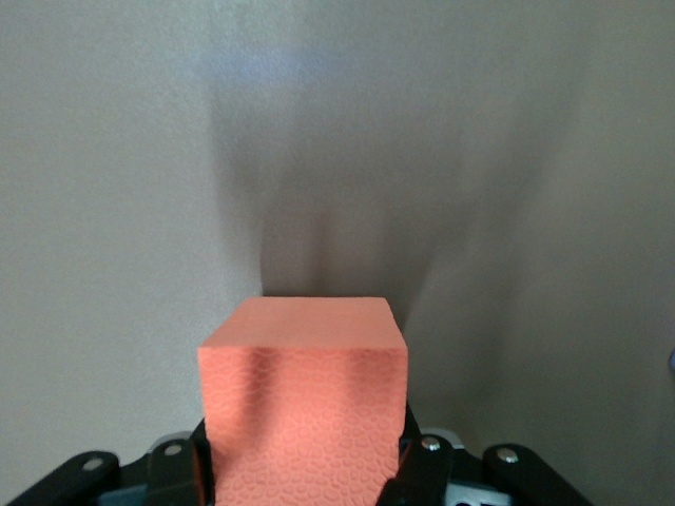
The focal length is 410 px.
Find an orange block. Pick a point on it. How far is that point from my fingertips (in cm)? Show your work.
Where the fingertips would meet: at (313, 403), depth ≈ 16.4 cm
Orange block: at (306, 374), depth ≈ 11.2 cm
Forward = object depth - fingertip depth = 11.2 - 16.4 = -5.2 cm
Right of the fingertips ≈ 0.2 cm
Down from the fingertips ≈ -2.7 cm
Straight-line distance = √(forward² + right² + down²) = √((-5.2)² + 0.2² + (-2.7)²) = 5.9 cm
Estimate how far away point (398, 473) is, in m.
0.095
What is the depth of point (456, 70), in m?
0.161
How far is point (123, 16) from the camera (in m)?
0.149
